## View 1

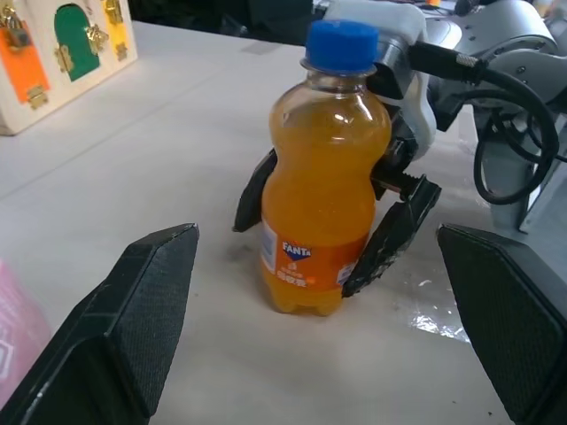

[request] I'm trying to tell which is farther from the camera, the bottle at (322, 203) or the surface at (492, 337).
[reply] bottle at (322, 203)
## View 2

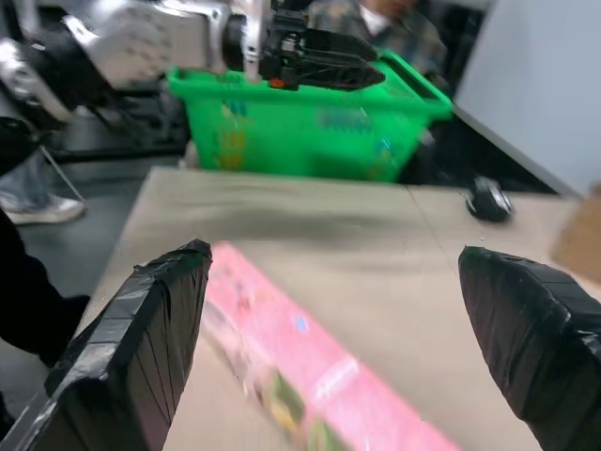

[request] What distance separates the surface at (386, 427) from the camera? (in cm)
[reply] 21.8
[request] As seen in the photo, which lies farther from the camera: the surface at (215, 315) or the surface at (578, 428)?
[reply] surface at (215, 315)
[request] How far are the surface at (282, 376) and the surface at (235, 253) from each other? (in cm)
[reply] 12.4
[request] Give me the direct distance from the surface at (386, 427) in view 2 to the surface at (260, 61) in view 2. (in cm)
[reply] 28.7
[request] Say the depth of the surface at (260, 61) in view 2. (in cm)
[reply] 30.9
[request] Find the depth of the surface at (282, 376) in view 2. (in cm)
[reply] 24.5
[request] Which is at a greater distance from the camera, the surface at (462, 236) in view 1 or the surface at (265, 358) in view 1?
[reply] surface at (265, 358) in view 1
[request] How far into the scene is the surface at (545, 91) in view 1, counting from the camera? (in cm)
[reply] 21.4
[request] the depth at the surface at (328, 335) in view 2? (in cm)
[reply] 26.8
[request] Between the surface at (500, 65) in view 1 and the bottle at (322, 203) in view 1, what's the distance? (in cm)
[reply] 15.5
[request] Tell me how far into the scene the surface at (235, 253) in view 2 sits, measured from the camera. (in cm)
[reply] 33.2
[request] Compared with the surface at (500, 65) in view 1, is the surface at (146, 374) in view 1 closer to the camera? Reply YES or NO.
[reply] YES
